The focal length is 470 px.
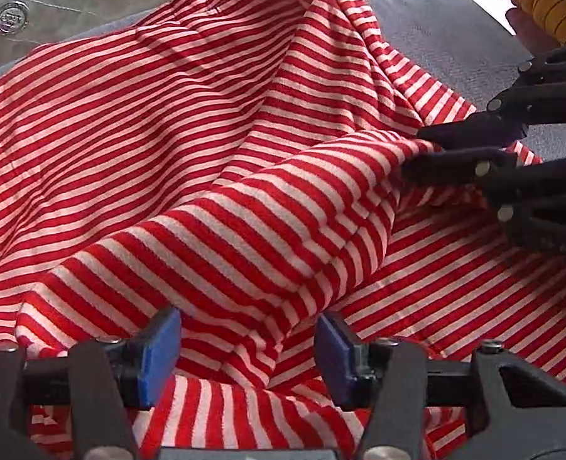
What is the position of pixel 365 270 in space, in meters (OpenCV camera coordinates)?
(0.039, 0.019, 0.221)

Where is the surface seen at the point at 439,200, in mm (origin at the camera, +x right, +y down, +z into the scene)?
(85, -16, 246)

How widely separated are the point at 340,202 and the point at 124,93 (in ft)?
0.561

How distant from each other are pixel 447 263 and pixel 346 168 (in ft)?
0.250

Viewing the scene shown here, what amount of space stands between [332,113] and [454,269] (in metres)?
0.111

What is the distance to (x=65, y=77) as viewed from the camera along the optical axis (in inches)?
11.01

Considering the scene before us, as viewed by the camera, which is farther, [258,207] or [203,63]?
[203,63]

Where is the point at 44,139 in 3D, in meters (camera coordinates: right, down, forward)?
(-0.152, -0.058, 0.269)

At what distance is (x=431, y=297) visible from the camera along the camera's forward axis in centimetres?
22.8

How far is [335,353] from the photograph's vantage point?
129mm

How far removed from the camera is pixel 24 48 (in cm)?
44.6

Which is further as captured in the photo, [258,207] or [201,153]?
[201,153]

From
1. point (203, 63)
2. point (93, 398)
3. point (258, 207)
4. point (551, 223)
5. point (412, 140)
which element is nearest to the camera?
point (93, 398)

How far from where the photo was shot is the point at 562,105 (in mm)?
184

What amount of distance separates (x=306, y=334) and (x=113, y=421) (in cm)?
15.3

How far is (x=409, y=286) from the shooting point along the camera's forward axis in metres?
0.232

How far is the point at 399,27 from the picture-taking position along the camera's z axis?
34.2 cm

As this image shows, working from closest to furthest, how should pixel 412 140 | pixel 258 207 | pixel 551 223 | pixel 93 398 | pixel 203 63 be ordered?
pixel 93 398 → pixel 551 223 → pixel 258 207 → pixel 412 140 → pixel 203 63

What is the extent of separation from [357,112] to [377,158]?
0.174 ft

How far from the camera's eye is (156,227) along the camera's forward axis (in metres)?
0.195

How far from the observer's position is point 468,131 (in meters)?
0.219

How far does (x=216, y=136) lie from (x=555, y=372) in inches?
9.14

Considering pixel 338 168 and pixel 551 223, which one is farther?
pixel 338 168
